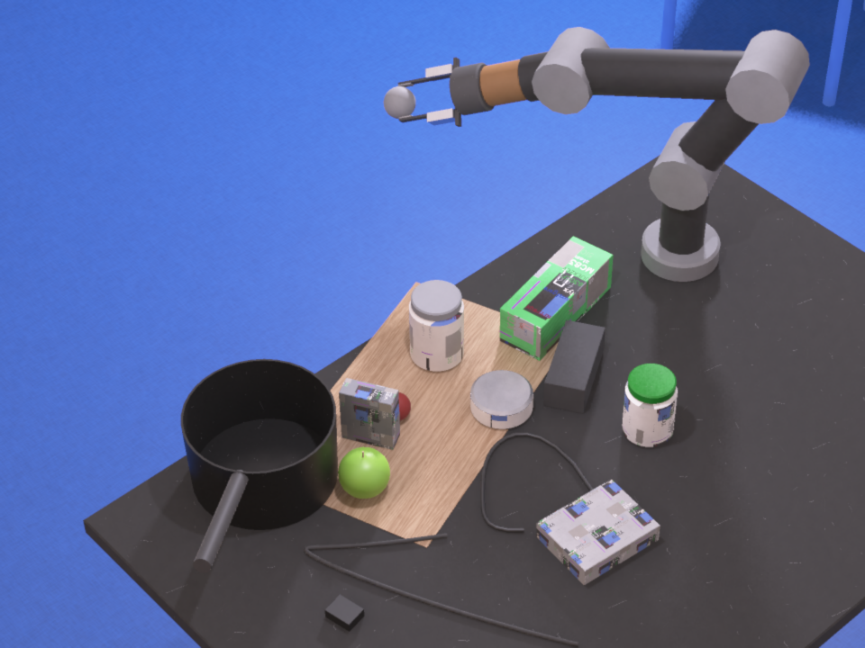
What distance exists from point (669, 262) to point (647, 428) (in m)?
0.334

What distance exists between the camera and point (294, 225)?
407.7cm

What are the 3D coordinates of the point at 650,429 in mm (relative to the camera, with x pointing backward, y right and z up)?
(-2587, 288, -140)

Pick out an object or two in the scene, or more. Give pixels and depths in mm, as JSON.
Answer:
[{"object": "jar", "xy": [436, 326], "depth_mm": 2651}]

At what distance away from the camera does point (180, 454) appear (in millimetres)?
3629

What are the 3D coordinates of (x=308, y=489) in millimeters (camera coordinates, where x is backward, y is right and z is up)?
(-2501, -158, -211)

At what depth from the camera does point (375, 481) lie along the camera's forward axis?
2521 millimetres

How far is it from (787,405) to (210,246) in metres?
1.682

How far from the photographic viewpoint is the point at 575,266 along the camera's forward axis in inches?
109.18

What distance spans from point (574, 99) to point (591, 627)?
774 millimetres

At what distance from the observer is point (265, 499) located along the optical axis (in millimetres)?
2479

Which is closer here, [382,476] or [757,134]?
[382,476]

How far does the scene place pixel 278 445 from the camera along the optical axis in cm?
262.2

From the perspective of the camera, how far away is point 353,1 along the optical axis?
464.0 centimetres

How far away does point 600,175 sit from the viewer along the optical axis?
4.180 meters

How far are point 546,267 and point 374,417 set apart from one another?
366 mm

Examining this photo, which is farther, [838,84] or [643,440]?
[838,84]

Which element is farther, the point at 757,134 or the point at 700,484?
the point at 757,134
